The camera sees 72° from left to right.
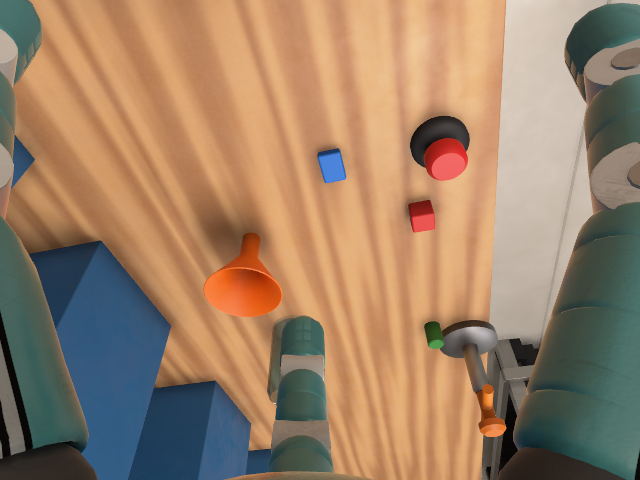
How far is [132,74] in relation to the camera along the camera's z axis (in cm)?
46.4

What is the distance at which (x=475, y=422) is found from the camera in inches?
42.06

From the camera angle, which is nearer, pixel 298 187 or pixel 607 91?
pixel 607 91

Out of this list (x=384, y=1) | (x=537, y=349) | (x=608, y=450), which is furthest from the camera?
(x=537, y=349)

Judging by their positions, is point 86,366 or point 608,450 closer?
point 608,450

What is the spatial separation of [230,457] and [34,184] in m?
0.662

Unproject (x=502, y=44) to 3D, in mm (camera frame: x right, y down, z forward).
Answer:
(184, -197, 444)

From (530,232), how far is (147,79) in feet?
5.464

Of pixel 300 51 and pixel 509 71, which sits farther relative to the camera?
pixel 509 71

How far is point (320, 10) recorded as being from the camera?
1.381 ft

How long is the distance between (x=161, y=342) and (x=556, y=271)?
177.1 centimetres

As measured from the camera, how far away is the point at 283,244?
0.641 meters

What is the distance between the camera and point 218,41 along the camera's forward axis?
1.445ft

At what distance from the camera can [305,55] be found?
0.451 meters

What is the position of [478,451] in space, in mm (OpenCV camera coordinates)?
(432, 576, 1198)

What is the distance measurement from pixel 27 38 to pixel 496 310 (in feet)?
7.431

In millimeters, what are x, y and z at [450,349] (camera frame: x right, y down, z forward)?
(238, 200, 803)

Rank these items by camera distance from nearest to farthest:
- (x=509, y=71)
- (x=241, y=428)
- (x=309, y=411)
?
(x=309, y=411), (x=241, y=428), (x=509, y=71)

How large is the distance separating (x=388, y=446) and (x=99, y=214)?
3.115 feet

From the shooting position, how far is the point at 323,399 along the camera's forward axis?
0.154 metres

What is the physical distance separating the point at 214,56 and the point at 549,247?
1.754 m

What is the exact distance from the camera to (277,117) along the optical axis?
499 millimetres

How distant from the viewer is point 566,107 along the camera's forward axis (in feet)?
4.560
